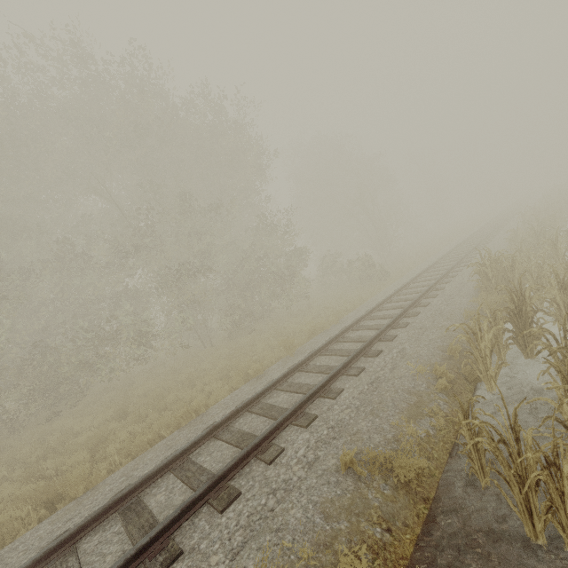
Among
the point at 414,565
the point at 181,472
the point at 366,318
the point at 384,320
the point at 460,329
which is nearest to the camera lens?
the point at 414,565

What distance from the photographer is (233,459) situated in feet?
16.2

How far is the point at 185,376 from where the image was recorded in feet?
39.2

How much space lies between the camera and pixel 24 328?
14.3 m

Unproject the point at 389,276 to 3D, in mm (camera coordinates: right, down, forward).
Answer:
(7285, -523, 19672)

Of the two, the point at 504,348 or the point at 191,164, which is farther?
the point at 191,164

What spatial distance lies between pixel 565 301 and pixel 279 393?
7.31 metres

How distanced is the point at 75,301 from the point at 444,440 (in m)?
18.1

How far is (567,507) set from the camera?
9.67ft

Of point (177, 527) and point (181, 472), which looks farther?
point (181, 472)

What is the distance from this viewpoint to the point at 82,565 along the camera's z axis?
407 centimetres

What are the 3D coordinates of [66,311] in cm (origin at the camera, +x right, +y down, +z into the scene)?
(-1193, 153, 1555)

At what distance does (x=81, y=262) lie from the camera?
16.4 meters

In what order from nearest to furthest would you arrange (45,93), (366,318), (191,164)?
1. (366,318)
2. (45,93)
3. (191,164)

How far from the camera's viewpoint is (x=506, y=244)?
1709cm

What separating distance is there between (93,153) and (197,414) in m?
14.8

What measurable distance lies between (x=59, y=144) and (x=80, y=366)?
11.0 metres

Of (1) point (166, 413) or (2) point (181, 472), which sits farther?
(1) point (166, 413)

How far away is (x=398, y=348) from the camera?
773 centimetres

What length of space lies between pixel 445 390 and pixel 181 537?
210 inches
